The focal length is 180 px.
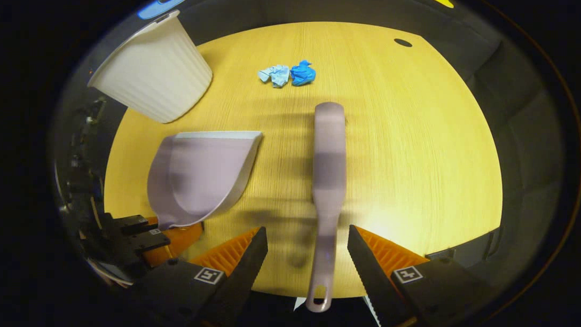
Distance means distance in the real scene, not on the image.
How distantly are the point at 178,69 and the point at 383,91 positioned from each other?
352 millimetres

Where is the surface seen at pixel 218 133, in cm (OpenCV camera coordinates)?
(-11.8, -5.4, 25.6)

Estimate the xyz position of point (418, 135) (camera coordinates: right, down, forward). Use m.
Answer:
(0.196, -0.050, 0.206)

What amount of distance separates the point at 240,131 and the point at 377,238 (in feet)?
0.78

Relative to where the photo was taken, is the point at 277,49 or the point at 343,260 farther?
the point at 277,49

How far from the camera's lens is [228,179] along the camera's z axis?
9.12 inches

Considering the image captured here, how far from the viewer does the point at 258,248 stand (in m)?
0.12

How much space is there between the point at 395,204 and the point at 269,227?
0.17 metres

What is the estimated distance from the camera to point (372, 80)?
9.76 inches

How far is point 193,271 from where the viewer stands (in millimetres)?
67

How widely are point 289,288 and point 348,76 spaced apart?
39.5cm

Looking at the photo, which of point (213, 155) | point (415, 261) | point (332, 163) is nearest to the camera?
point (415, 261)

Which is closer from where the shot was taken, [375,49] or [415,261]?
[415,261]

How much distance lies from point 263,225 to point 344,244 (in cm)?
10.8

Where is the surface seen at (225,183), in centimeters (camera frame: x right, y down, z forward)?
(-9.4, 3.2, 23.1)

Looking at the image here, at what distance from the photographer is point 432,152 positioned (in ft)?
0.64

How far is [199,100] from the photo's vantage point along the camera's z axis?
11.86 inches

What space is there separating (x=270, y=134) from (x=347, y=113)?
12.0 cm

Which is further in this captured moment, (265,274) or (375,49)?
(375,49)

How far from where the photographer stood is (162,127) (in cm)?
30.9

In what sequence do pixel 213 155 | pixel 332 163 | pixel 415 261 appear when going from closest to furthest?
pixel 415 261 < pixel 332 163 < pixel 213 155

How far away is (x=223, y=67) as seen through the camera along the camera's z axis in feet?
1.07

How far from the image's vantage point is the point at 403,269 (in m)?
0.06
